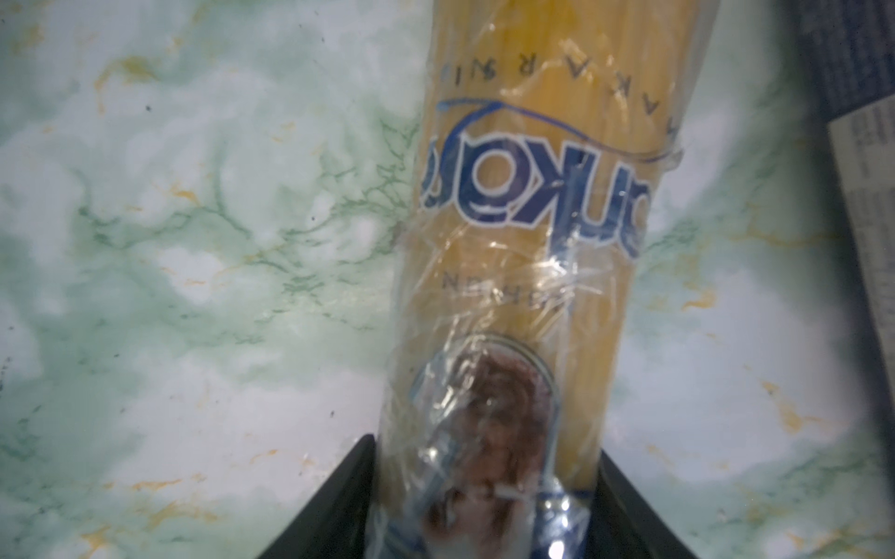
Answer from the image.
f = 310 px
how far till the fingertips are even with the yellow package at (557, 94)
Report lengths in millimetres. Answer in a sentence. Measured along the approach axis, the fingertips are short of the yellow package at (557, 94) by 5 millimetres.
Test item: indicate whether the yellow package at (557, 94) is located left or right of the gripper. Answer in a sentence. From the hand's current position, the yellow package at (557, 94) is to the right.
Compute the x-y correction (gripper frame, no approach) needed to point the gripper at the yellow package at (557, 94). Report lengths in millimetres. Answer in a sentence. Aligning the claw with the yellow package at (557, 94) in the gripper's frame takes 17 millimetres right and 90 millimetres up.
